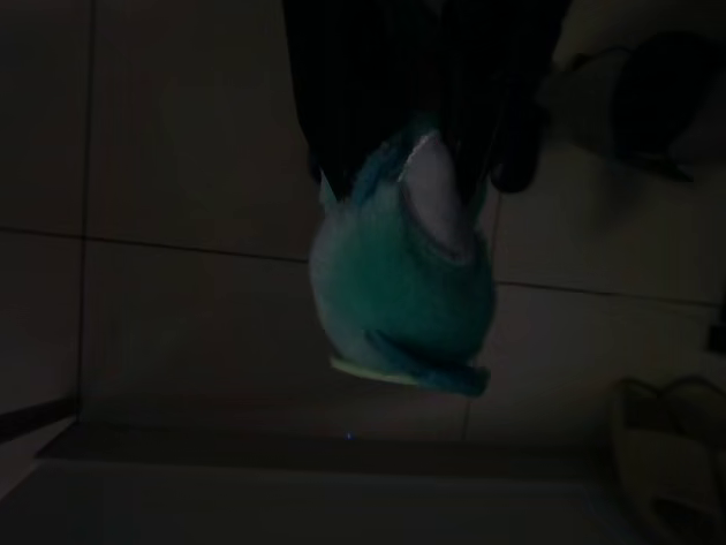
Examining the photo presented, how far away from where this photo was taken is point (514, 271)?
2.314ft

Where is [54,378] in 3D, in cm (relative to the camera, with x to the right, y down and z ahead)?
(-46.0, 15.8, 67.0)

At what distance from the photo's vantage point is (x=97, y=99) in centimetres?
63.7

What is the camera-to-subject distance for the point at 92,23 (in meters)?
0.630

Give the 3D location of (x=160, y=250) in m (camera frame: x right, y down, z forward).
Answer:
(-0.295, -0.032, 0.664)

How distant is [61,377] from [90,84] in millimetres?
426

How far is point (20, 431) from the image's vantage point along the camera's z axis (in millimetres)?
620

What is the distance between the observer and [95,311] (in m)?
0.666

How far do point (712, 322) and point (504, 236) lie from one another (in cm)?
41.0

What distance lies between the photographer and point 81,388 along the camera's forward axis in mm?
675

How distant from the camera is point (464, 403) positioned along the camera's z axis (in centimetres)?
73.3

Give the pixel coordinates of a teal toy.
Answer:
(399, 275)

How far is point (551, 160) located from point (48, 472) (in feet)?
2.751

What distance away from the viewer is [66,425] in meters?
0.681

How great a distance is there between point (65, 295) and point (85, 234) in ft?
0.315
